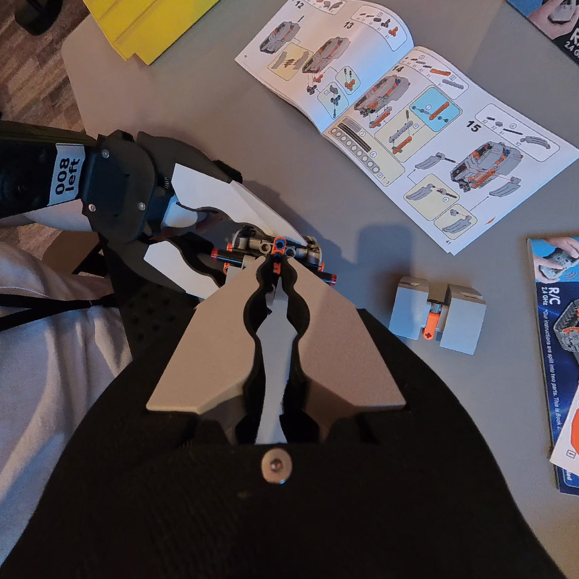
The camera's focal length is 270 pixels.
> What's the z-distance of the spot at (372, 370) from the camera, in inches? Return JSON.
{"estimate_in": 2.9}
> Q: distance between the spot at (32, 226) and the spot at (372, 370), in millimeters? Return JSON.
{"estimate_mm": 2196}
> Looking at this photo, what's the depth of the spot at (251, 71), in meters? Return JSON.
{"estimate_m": 0.329}
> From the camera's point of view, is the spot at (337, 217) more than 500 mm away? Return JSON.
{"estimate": false}
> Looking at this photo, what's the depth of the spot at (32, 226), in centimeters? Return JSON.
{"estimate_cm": 154.4}
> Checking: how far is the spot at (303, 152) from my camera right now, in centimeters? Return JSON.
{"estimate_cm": 29.5}
